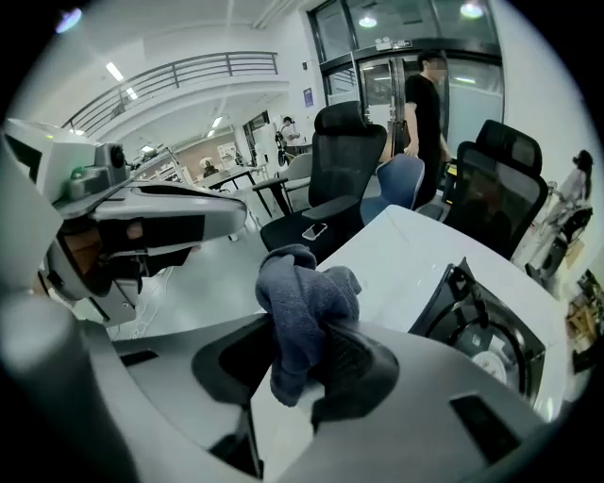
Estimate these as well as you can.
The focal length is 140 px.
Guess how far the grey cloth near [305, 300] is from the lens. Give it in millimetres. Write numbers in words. Eighty-two millimetres.
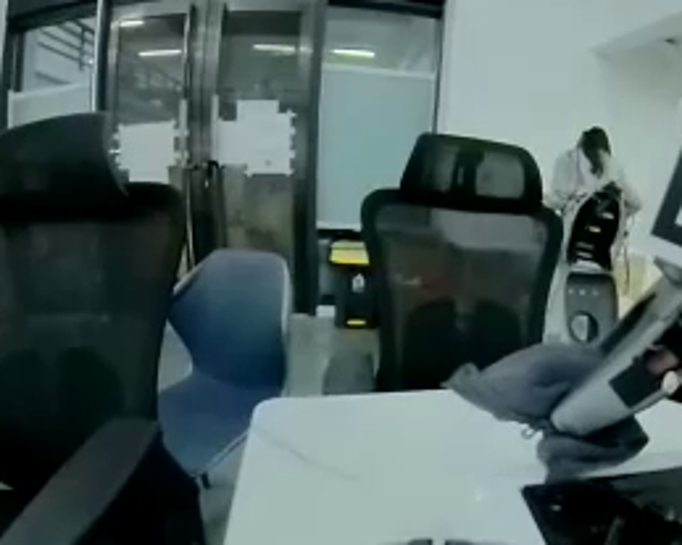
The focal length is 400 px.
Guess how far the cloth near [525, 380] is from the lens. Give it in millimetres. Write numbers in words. Two hundred eight millimetres.
